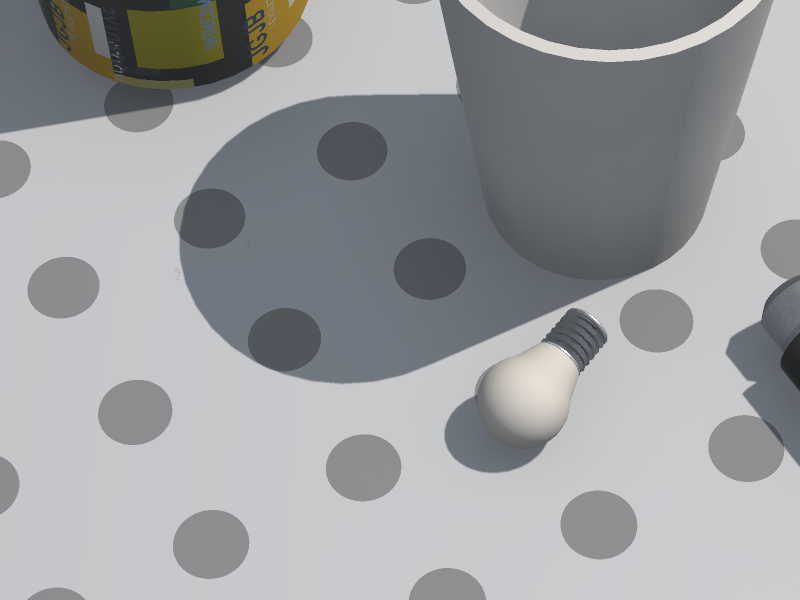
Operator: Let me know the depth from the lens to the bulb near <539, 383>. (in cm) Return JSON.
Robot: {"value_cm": 63}
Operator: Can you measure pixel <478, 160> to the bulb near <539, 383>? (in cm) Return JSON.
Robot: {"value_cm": 6}
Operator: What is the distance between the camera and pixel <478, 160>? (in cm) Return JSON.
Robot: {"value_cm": 65}
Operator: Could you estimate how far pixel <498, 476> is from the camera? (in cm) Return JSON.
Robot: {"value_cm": 64}
